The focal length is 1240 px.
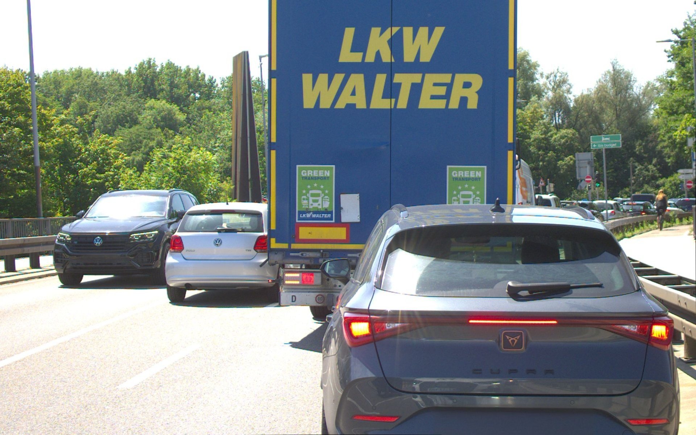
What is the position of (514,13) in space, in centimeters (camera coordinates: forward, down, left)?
(1251, -200, -170)

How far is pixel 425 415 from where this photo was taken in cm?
530

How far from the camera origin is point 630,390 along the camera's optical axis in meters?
5.28

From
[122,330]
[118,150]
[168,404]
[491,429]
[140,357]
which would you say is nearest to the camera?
[491,429]

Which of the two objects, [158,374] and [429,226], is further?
[158,374]

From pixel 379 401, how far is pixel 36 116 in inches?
1268

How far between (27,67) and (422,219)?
32.5 m

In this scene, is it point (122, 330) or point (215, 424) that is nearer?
point (215, 424)

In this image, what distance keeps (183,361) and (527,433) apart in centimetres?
663

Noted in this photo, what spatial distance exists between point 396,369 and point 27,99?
33.1 meters

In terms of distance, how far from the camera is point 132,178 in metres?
48.1

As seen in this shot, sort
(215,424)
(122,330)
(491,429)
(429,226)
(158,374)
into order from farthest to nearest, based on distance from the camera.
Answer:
1. (122,330)
2. (158,374)
3. (215,424)
4. (429,226)
5. (491,429)

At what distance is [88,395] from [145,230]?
1219cm

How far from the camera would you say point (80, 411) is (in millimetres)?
8795

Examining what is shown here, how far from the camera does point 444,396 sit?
5.26 metres

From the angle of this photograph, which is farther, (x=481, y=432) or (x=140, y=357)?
(x=140, y=357)

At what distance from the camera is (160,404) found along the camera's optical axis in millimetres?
9036

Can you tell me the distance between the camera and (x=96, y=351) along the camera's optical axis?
40.2 ft

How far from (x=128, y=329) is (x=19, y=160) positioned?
823 inches

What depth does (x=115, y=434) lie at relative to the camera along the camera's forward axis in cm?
793

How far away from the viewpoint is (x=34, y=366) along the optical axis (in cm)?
1110

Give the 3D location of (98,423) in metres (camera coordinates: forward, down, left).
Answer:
(8.30, 1.40, 1.65)

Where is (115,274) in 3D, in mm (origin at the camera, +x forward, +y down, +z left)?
(21511, 1052, 3993)
